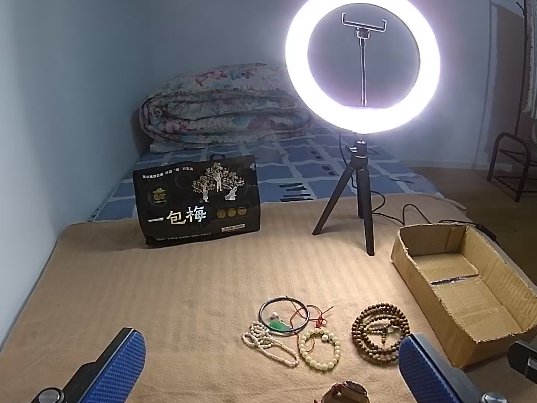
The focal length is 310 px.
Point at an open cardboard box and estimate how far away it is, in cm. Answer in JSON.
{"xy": [467, 290], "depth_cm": 43.2}
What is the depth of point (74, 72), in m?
0.613
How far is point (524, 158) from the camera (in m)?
1.449
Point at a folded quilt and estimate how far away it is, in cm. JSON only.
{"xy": [223, 108], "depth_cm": 112.4}
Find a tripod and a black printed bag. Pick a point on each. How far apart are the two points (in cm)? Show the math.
Tripod: at (362, 172), depth ≈ 52.0 cm
Black printed bag: at (199, 208), depth ≈ 56.8 cm
Difference across the image ≈ 30.5 cm
Depth difference = 56.8 - 52.0 = 4.8 cm
Total distance = sqrt(difference across the image^2 + depth difference^2) = sqrt(30.5^2 + 4.8^2) = 30.9 cm
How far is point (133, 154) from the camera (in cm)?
112.2
